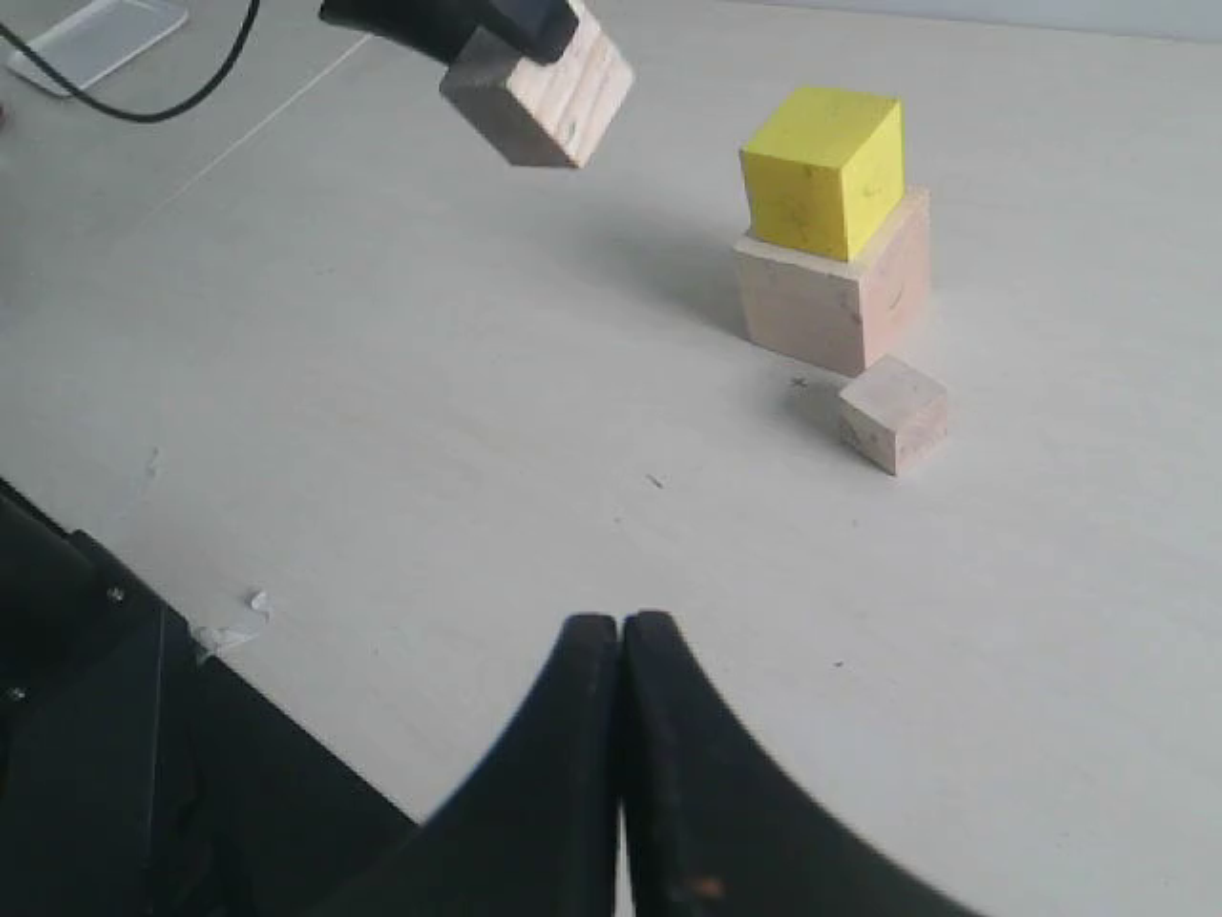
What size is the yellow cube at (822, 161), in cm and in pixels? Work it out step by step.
Physical size ≈ 8.8 cm
Opposite edges: (822, 88), (822, 255)
Size in pixels = 255 - 88 = 167 px
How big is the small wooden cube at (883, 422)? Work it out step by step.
Physical size ≈ 5.2 cm
Opposite edges: (858, 448), (928, 378)
Size in pixels = √((928 - 858)² + (448 - 378)²) = 99 px
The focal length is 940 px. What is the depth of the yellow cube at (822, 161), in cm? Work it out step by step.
Distance from the camera = focal length × physical size / size in pixels = 940 × 8.8 / 167 = 49.5 cm
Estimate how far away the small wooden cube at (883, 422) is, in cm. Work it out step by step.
Distance from the camera = focal length × physical size / size in pixels = 940 × 5.2 / 99 = 49.4 cm
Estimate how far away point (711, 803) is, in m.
0.075
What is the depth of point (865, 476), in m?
0.509
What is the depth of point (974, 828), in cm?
38.8
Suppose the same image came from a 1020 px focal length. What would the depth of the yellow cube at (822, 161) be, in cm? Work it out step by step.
Distance from the camera = focal length × physical size / size in pixels = 1020 × 8.8 / 167 = 53.7 cm
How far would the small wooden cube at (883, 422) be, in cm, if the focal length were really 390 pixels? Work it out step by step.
Distance from the camera = focal length × physical size / size in pixels = 390 × 5.2 / 99 = 20.5 cm
